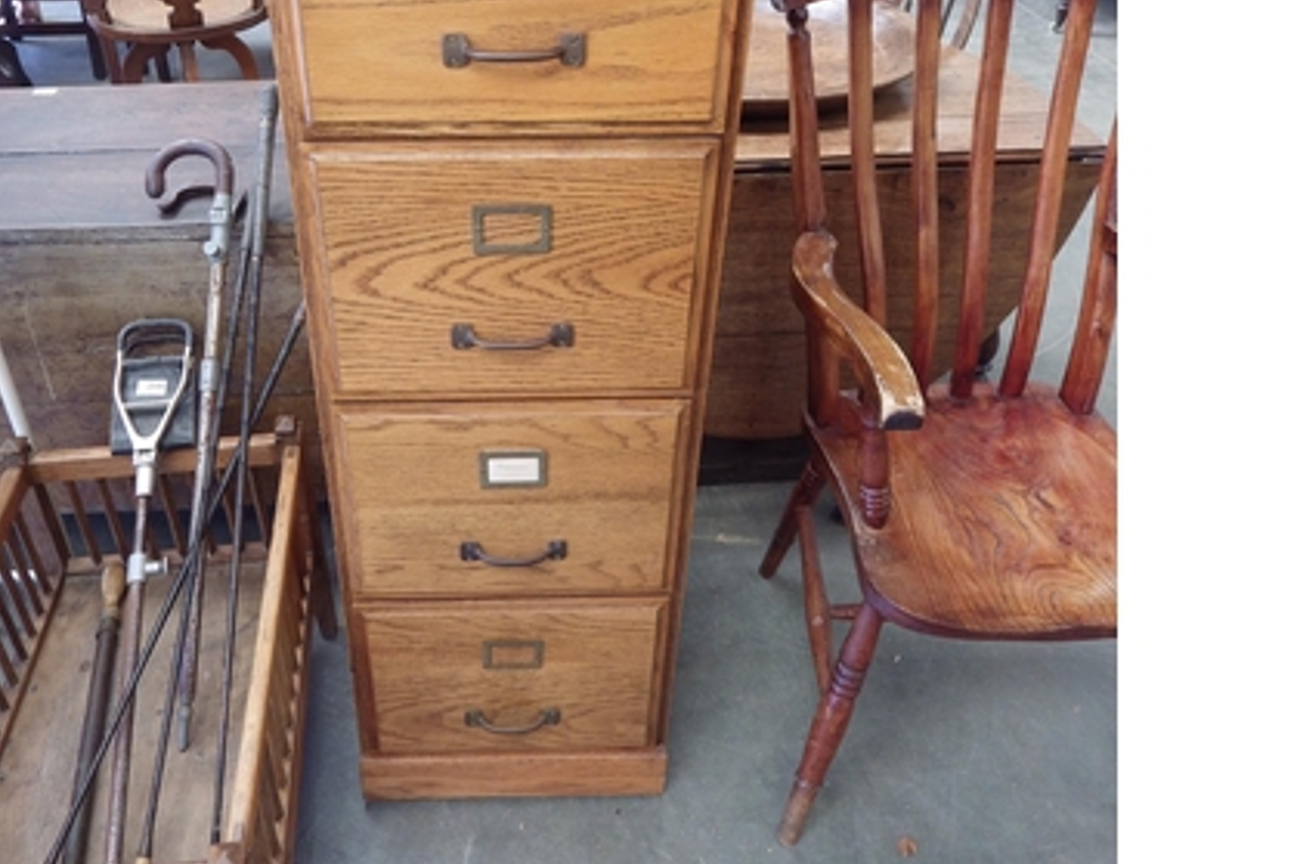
Input: From end to end, how long is the walking cane seen at <249, 422>?
A. 95 centimeters
B. 63 centimeters
Output: A.
Input: Depth estimate for the walking cane seen at <249, 422>, please.
A. 1410 centimeters
B. 159 centimeters
C. 682 centimeters
D. 330 centimeters
Output: B.
Input: What's the camera's distance to the wooden chair in background seen at <880, 323>?
A. 151 centimeters
B. 1278 centimeters
C. 308 centimeters
D. 627 centimeters
Output: A.
Input: Can you tell how far the wooden table seen at <134, 258> is from the camera?
A. 264 centimeters
B. 63 centimeters
C. 102 centimeters
D. 164 centimeters
Output: D.
Input: What's the straight distance from the wooden chair in background seen at <880, 323> over to the walking cane seen at <249, 422>?
A. 81 centimeters
B. 50 centimeters
Output: A.
